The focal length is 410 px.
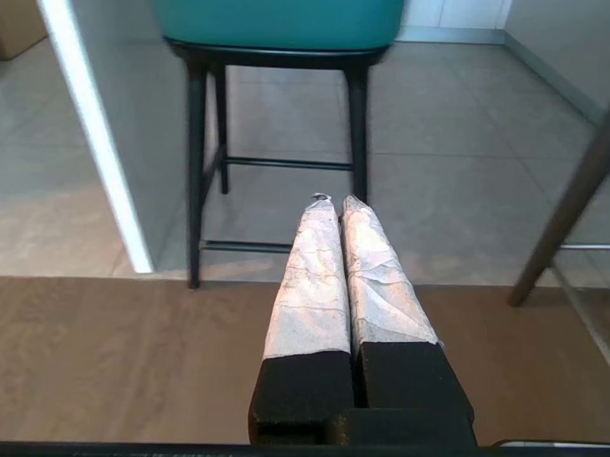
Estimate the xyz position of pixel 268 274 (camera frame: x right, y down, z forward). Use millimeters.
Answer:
(-91, 115, 1028)

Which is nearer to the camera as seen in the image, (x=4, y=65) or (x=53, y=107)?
(x=53, y=107)

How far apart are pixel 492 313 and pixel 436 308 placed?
129mm

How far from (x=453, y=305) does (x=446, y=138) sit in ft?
2.698

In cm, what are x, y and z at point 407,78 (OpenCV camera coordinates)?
(50.0, -73.0, 201.5)

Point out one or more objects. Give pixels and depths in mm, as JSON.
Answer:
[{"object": "wood floor", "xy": [52, 356], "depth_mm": 841}]

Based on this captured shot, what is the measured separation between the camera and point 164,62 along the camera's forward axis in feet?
3.416

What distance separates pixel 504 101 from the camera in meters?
1.848

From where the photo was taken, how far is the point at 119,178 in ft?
2.705

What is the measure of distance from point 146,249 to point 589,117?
5.869 ft

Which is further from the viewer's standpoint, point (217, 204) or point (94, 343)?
point (217, 204)

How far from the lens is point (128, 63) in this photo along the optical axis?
2.735ft

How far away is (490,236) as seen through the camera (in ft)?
3.807

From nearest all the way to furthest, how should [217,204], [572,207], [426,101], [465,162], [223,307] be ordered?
1. [572,207]
2. [223,307]
3. [217,204]
4. [465,162]
5. [426,101]

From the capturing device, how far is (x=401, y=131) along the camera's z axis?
1614 millimetres

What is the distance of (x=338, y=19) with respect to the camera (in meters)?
0.572

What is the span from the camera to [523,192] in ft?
4.343

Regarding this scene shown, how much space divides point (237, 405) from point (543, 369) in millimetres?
633
